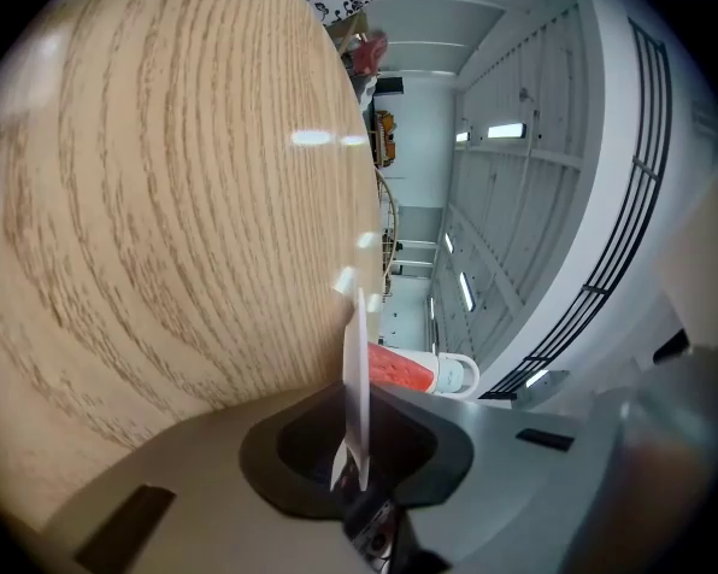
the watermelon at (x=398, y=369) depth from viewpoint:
0.13 metres
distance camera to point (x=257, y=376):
0.06 metres
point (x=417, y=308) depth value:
4.62 metres
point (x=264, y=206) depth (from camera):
0.06 metres
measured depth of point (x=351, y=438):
0.09 metres
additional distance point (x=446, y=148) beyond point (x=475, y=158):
0.71 metres
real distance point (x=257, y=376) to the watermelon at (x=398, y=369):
0.10 metres
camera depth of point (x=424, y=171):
4.41 metres
